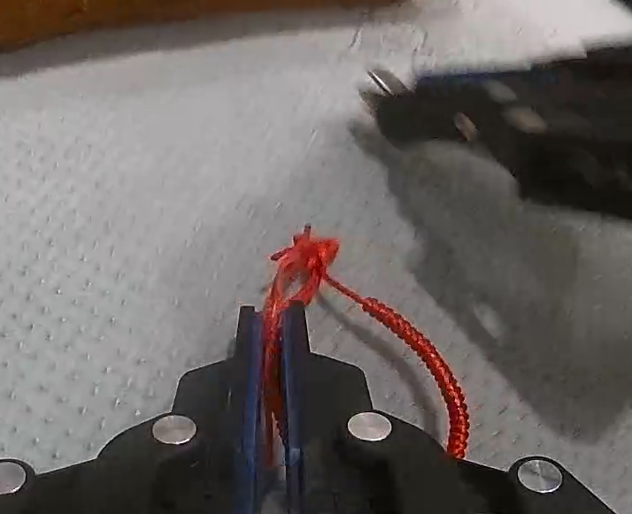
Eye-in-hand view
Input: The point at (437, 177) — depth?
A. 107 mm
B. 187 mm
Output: B
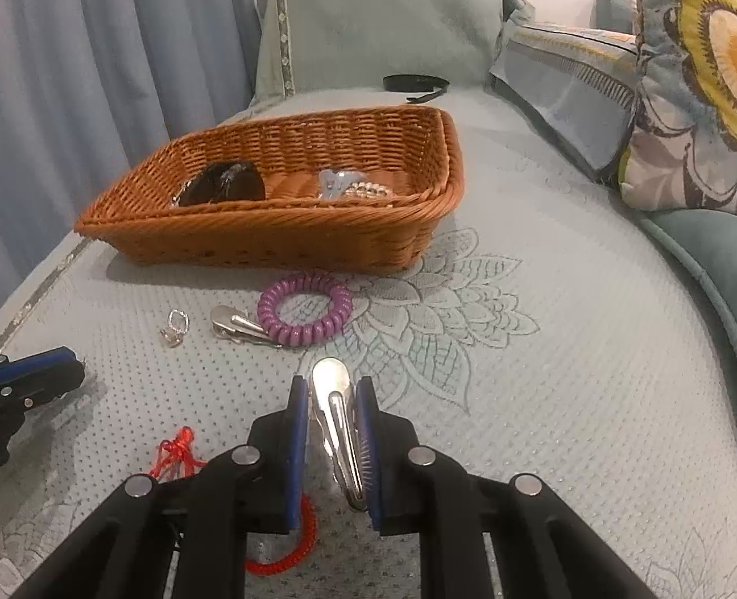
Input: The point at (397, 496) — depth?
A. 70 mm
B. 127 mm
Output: A
